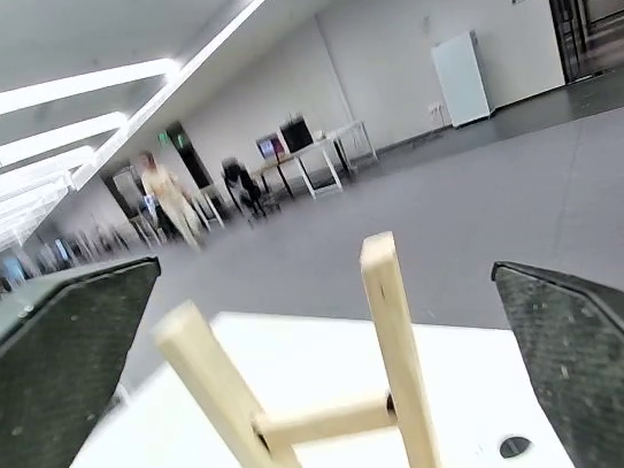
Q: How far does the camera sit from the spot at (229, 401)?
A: The spot at (229, 401) sits about 0.186 metres away.
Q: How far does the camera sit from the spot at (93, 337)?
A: The spot at (93, 337) sits about 0.076 metres away.
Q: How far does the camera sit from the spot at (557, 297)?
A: The spot at (557, 297) sits about 0.071 metres away.
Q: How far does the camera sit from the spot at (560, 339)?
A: The spot at (560, 339) sits about 0.070 metres away.
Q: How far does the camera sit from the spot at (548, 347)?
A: The spot at (548, 347) sits about 0.074 metres away.
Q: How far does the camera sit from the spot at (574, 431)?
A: The spot at (574, 431) sits about 0.067 metres away.
